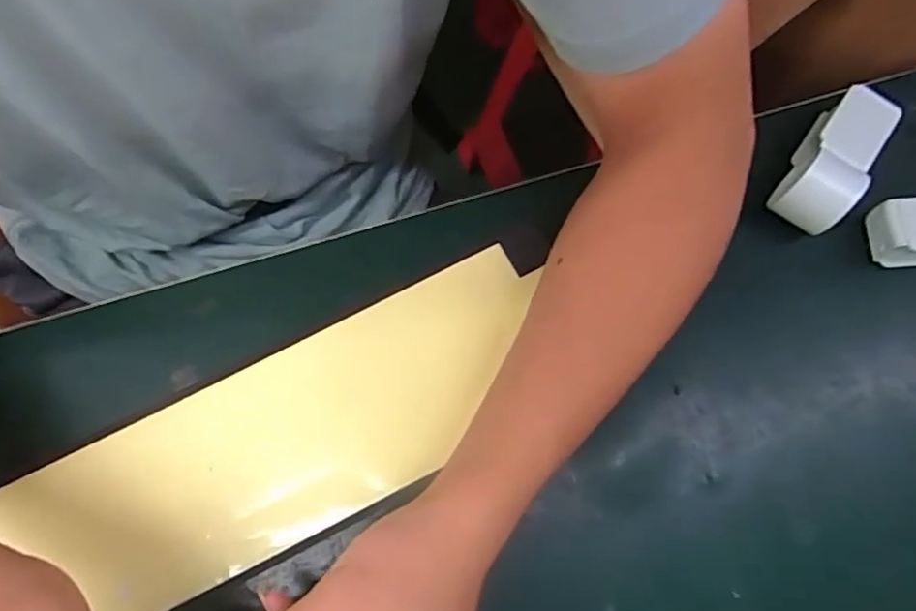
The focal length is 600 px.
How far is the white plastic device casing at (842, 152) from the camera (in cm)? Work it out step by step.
Edges: (881, 95), (794, 227)
Physical size ≈ 9.4 cm
Size in the image = √((881 - 794)² + (227 - 95)²) = 158 px
Depth = focal length · physical size / size in the image = 600 · 9.4 / 158 = 35.7 cm
